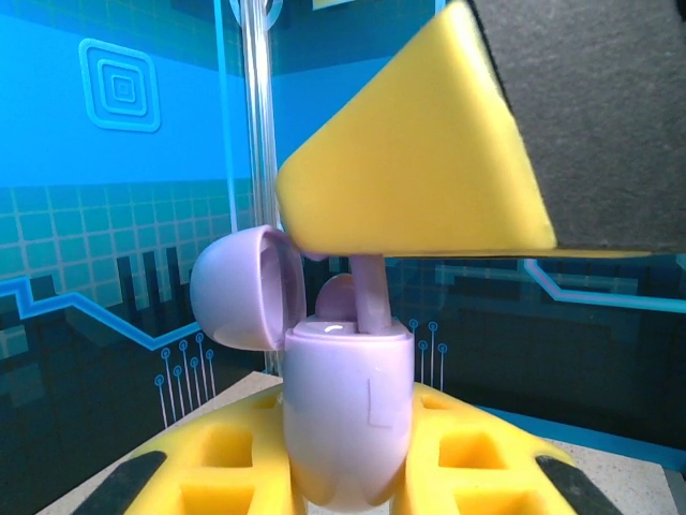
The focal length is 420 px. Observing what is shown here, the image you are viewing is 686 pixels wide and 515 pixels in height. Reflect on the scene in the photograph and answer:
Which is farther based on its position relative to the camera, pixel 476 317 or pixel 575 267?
pixel 476 317

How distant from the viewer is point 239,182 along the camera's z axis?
807 millimetres

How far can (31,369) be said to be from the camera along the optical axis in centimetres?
50.7

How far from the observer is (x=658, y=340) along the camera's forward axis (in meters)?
0.589

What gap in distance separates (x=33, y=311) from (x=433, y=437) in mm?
592

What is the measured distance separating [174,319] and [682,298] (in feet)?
2.492

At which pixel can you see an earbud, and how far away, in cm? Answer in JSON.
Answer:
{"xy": [370, 288], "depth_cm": 6.5}

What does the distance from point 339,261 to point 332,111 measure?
11.01 inches

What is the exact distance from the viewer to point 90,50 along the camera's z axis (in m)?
0.547

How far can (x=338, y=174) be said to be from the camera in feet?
0.204

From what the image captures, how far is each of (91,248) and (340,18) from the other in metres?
0.549

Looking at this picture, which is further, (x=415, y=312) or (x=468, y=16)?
(x=415, y=312)

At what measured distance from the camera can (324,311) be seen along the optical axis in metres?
0.076

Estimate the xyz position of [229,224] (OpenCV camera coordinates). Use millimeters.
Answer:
(-214, -61, 791)

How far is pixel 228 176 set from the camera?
0.781m

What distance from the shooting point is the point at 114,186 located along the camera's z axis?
587mm

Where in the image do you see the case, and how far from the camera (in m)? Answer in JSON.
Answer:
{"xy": [345, 420], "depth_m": 0.058}

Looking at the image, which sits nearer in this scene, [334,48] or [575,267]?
[575,267]

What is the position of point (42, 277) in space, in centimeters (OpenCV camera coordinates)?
(-37.3, 2.5, 51.3)
